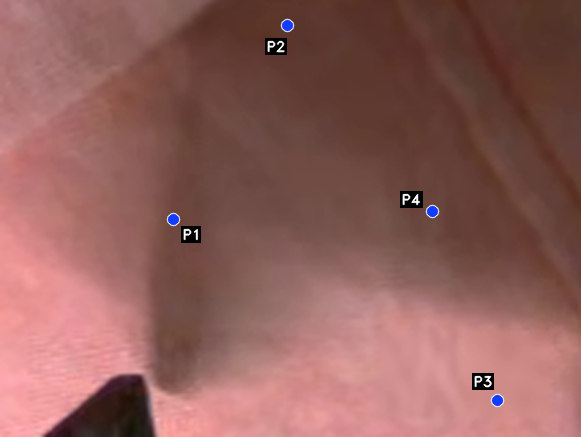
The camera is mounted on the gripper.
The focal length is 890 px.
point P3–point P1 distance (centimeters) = 4.0
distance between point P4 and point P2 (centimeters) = 2.3
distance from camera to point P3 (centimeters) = 9.6
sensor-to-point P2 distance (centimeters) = 8.2
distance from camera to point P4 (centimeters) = 8.8
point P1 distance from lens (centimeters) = 9.4
